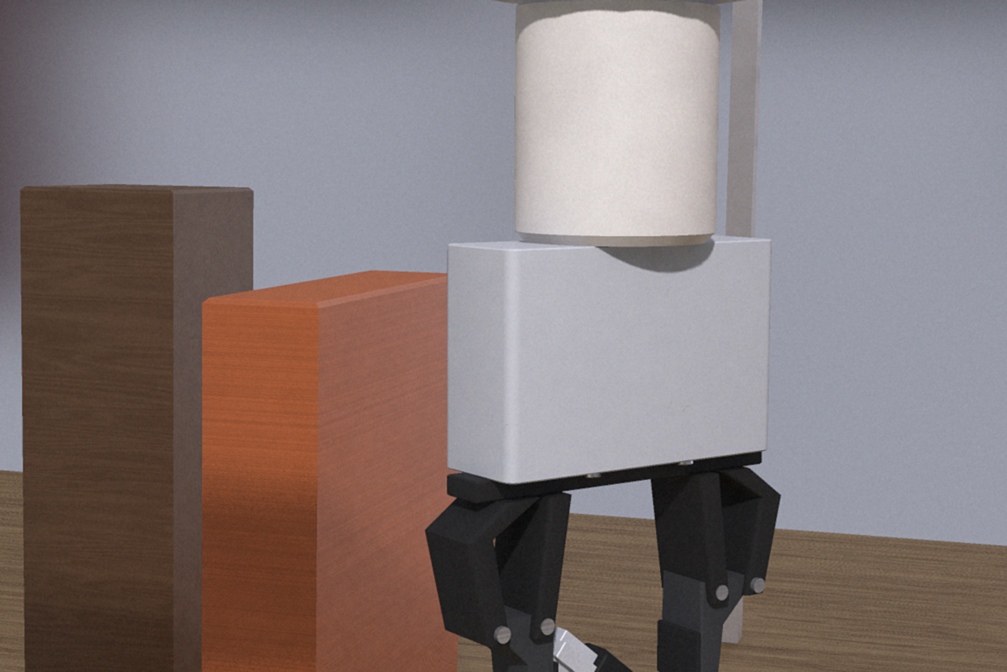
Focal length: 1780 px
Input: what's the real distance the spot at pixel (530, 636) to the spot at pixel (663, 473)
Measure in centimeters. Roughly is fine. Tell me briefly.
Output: About 6 cm apart.
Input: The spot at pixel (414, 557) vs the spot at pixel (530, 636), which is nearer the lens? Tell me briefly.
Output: The spot at pixel (530, 636) is in front.
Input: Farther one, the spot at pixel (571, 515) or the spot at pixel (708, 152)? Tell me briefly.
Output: That's the spot at pixel (571, 515).
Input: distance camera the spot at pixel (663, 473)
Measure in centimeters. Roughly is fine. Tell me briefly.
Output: Estimated at 52 cm.
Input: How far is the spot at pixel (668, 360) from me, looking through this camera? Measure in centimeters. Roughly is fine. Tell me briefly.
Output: Estimated at 50 cm.
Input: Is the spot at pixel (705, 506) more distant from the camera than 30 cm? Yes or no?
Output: yes
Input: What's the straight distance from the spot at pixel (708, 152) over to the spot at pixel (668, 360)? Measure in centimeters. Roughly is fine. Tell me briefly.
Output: roughly 6 cm
